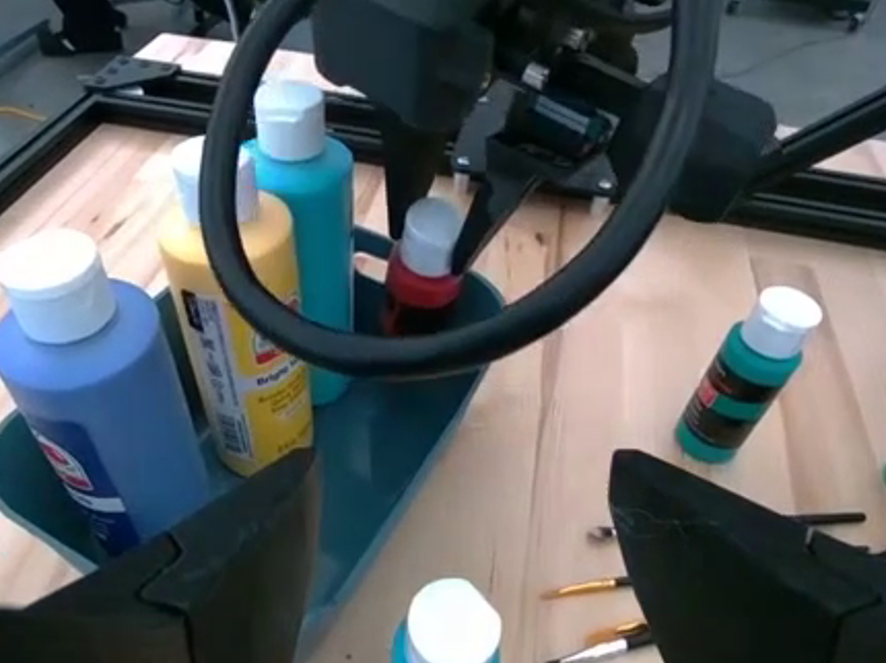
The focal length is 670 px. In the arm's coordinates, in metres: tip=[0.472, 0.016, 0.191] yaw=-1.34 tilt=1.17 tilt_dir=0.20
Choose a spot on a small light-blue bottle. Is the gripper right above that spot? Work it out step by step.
Small light-blue bottle: pixel (441, 655)
Where the gripper would land: below the image
Gap right in the image ≈ 0.005 m
Gap up in the image ≈ 0.013 m
Image right, in the arm's axes = (cos(yaw), sin(yaw)) = (cos(-1.34), sin(-1.34)) = (0.229, -0.973)
Image up, in the arm's axes = (-sin(yaw), cos(yaw)) = (0.973, 0.229)
Move = gap right × image right + gap up × image up = 0.005 × (0.229, -0.973) + 0.013 × (0.973, 0.229) = (0.014, -0.002) m
Goal = tip + move = (0.472, 0.016) + (0.014, -0.002) = (0.486, 0.014) m
Distance to move = √(0.014² + (-0.002)²) = 0.014 m
Lined up (within 0.02 m)? 0.014 < 0.02, so yes
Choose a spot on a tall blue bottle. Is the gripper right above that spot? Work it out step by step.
Tall blue bottle: pixel (97, 394)
Where the gripper would land: below the image
Gap right in the image ≈ -0.098 m
Gap up in the image ≈ 0.069 m
Image right, in the arm's axes = (cos(yaw), sin(yaw)) = (cos(-1.34), sin(-1.34)) = (0.229, -0.973)
Image up, in the arm's axes = (-sin(yaw), cos(yaw)) = (0.973, 0.229)
Move = gap right × image right + gap up × image up = -0.098 × (0.229, -0.973) + 0.069 × (0.973, 0.229) = (0.045, 0.111) m
Goal = tip + move = (0.472, 0.016) + (0.045, 0.111) = (0.517, 0.127) m
Distance to move = √(0.045² + 0.111²) = 0.120 m
Lined up (within 0.02 m)? 0.120 ≥ 0.02, so no
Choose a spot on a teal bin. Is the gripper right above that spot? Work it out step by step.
Teal bin: pixel (361, 476)
Where the gripper would land: below the image
Gap right in the image ≈ -0.023 m
Gap up in the image ≈ 0.141 m
Image right, in the arm's axes = (cos(yaw), sin(yaw)) = (cos(-1.34), sin(-1.34)) = (0.229, -0.973)
Image up, in the arm's axes = (-sin(yaw), cos(yaw)) = (0.973, 0.229)
Move = gap right × image right + gap up × image up = -0.023 × (0.229, -0.973) + 0.141 × (0.973, 0.229) = (0.132, 0.055) m
Goal = tip + move = (0.472, 0.016) + (0.132, 0.055) = (0.604, 0.071) m
Distance to move = √(0.132² + 0.055²) = 0.143 m
Lined up (within 0.02 m)? 0.143 ≥ 0.02, so no
